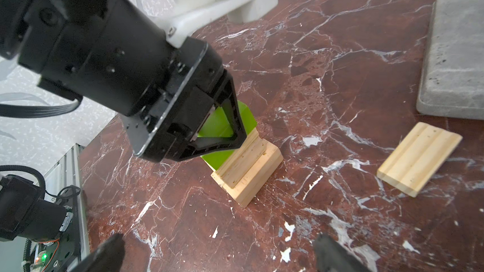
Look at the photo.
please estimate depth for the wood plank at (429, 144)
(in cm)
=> 16.6 cm
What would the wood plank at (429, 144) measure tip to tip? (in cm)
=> 6.3 cm
